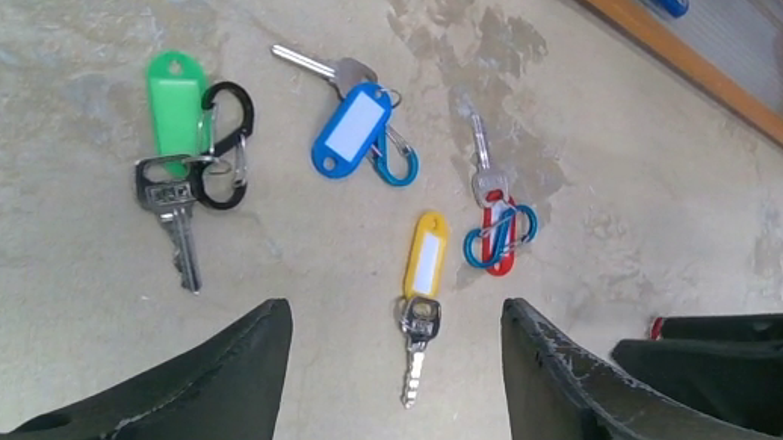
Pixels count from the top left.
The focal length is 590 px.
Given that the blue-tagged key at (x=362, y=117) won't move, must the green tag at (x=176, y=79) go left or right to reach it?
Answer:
right
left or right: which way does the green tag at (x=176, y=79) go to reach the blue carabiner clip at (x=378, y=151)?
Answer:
right
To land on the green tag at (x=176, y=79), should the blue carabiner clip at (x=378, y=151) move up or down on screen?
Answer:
up
